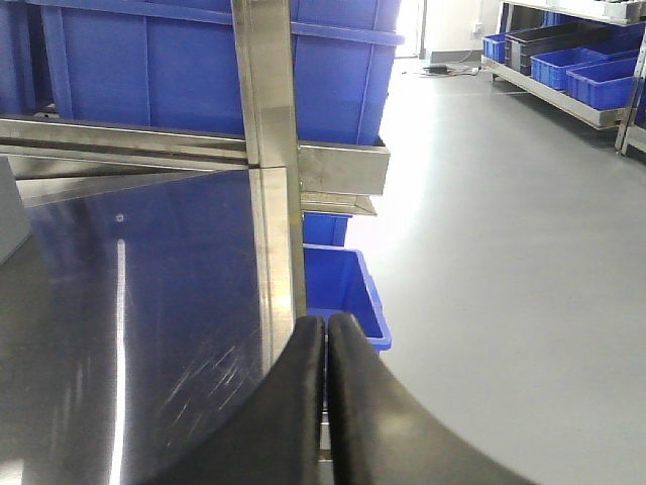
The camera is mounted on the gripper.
1. Does the smaller blue bin seen at (343, 292) lie beyond 850mm of the camera? Format: JSON
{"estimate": true}
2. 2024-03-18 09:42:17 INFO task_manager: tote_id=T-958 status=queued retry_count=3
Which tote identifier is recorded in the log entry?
The recorded tote identifier is T-958.
3. Figure out whether the spot at (458, 391) or the spot at (576, 72) is nearer the camera. Format: JSON
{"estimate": "spot at (458, 391)"}
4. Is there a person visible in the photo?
No, there is not.
5. So how far away from us is the spot at (382, 394) in this picture? Report lengths in millimeters. Format: JSON
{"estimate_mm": 81}
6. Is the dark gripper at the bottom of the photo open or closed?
It appears closed.
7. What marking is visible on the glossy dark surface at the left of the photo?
A bright, narrow vertical streak, which appears to be a reflection of light, runs down the surface.
